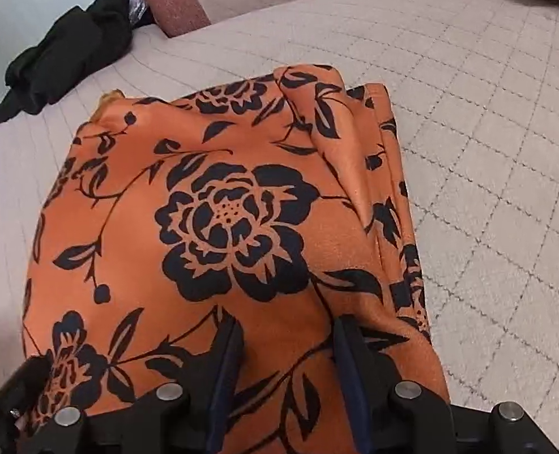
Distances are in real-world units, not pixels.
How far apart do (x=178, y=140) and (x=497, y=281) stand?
0.664 ft

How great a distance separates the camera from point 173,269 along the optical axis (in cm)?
14.5

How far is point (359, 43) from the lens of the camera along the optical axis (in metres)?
0.31

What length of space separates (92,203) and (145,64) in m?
0.36

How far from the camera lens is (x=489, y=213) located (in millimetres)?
177

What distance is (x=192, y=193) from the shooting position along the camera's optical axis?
158 mm

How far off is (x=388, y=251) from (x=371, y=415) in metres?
0.08

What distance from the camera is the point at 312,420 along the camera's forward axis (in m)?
0.10

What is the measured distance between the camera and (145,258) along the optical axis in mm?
152

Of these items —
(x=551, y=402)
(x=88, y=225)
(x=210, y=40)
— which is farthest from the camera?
(x=210, y=40)

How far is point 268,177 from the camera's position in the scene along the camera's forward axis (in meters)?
0.15

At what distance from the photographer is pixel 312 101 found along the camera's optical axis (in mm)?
172

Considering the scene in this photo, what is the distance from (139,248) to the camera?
0.508ft

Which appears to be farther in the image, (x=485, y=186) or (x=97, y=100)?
(x=97, y=100)

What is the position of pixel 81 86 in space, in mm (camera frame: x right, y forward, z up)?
(-329, 480, 235)

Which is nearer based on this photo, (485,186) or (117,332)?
(117,332)

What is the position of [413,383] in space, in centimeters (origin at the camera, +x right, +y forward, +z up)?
(3.3, 7.5, -3.9)

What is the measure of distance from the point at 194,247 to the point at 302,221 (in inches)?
1.89

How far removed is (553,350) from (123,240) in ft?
0.74

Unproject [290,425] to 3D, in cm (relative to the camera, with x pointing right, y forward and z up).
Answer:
(0.3, 9.9, -6.4)

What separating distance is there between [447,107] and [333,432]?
0.758 feet

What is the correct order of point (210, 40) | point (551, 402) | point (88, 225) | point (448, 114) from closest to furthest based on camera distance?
point (551, 402)
point (88, 225)
point (448, 114)
point (210, 40)
